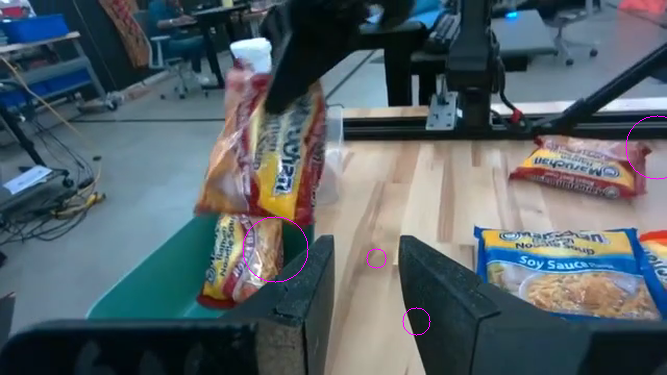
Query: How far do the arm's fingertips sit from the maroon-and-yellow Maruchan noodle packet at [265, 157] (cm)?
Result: Around 16.4 cm, I'd say.
